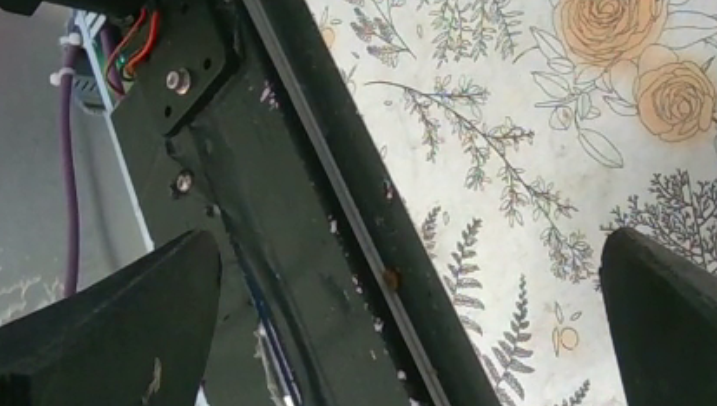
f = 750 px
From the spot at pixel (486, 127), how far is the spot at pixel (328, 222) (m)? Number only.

0.091

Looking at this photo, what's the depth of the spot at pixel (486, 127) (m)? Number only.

0.288

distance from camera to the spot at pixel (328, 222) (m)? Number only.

0.343

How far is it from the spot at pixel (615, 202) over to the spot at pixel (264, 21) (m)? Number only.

0.211

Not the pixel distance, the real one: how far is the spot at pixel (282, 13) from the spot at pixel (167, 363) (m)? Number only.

0.279

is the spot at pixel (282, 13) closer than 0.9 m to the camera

yep

